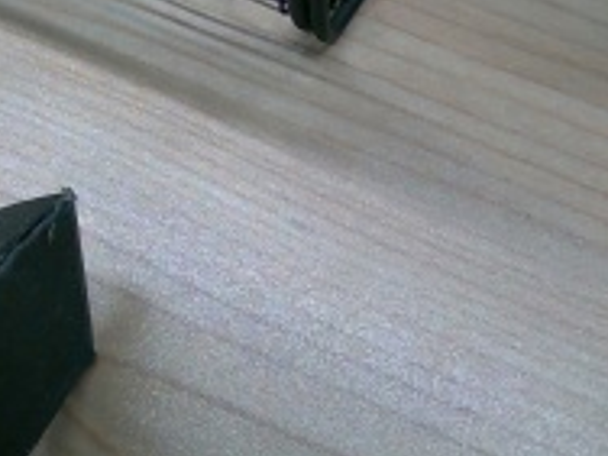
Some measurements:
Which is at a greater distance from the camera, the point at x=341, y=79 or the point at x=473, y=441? I think the point at x=341, y=79.
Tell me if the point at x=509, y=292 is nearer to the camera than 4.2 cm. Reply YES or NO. NO.
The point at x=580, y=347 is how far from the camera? Roughly 9.4 cm from the viewpoint.
